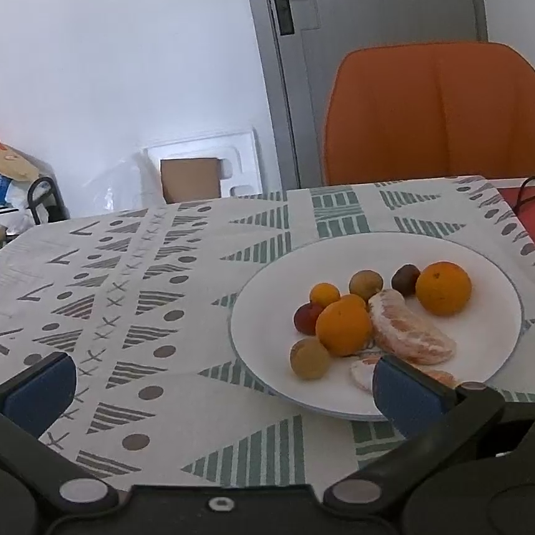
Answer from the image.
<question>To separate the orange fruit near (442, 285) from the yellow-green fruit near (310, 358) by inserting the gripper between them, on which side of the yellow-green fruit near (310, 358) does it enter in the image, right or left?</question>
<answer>right</answer>
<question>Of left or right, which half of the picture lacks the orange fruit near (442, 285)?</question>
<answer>left</answer>
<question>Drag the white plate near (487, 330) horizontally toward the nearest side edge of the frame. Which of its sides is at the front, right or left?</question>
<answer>right</answer>
